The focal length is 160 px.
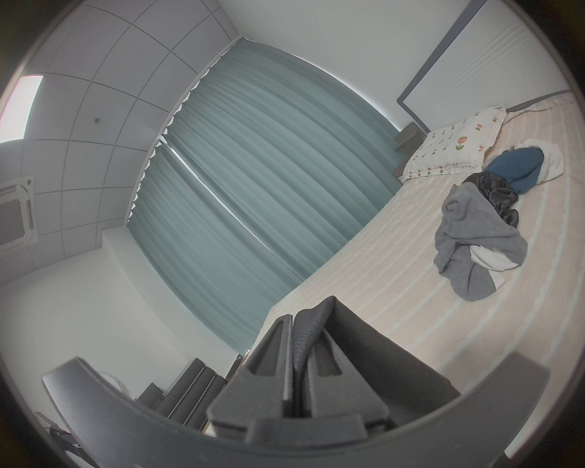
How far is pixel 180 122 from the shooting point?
1.437 metres

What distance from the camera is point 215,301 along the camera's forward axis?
5.985 feet

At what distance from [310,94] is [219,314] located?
2772mm

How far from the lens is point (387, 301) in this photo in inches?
15.90

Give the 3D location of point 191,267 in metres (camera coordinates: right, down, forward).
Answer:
(-1.285, 0.418, 1.782)

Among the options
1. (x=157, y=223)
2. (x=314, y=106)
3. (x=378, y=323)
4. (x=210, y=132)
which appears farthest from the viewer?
(x=157, y=223)

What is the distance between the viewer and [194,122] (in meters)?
1.412

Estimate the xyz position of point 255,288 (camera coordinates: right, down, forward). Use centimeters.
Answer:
(-40.7, 60.6, 167.0)

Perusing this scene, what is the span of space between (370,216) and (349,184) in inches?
13.77

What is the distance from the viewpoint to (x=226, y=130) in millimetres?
1381

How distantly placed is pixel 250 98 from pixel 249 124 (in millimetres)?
308

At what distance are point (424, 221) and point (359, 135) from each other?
1122 millimetres

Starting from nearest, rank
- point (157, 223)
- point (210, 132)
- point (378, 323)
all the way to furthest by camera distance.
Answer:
point (378, 323) → point (210, 132) → point (157, 223)

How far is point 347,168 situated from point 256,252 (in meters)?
1.180

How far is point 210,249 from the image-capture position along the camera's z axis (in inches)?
65.79

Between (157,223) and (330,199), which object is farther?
(157,223)

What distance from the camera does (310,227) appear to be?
1.445 metres

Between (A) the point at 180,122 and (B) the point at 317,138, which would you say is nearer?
(B) the point at 317,138

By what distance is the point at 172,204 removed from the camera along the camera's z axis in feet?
5.431

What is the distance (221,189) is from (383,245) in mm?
1510

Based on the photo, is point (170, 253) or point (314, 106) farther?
point (170, 253)

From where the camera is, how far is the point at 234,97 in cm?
129.3

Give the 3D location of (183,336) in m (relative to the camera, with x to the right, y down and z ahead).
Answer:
(-1.457, 1.370, 1.627)
